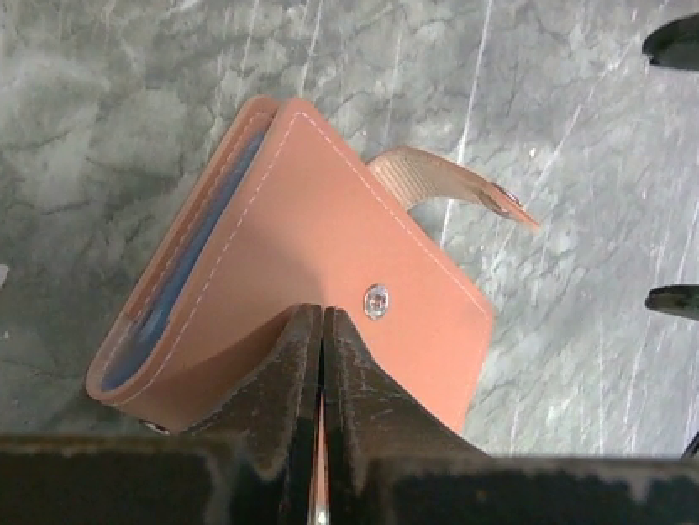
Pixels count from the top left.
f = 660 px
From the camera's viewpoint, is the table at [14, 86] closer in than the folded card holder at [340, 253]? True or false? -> true
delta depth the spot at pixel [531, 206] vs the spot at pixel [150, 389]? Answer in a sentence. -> In this image, the spot at pixel [531, 206] is behind the spot at pixel [150, 389] by roughly 14.2 cm.
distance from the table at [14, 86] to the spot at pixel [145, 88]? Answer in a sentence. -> The straight-line distance between the table at [14, 86] and the spot at pixel [145, 88] is 2.6 cm.
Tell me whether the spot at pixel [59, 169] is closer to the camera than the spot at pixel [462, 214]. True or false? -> true
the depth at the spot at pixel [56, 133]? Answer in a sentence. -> Looking through the camera, the spot at pixel [56, 133] is about 11.8 cm away.
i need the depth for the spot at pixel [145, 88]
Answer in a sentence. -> From the viewpoint of this photo, the spot at pixel [145, 88] is 13.0 cm away.
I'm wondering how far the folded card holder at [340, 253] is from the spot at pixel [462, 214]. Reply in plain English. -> Straight-line distance, the spot at pixel [462, 214] to the folded card holder at [340, 253]: 8.1 cm.
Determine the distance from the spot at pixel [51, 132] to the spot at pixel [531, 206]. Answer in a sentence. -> A straight line from the spot at pixel [51, 132] to the spot at pixel [531, 206] would be 19.2 cm long.
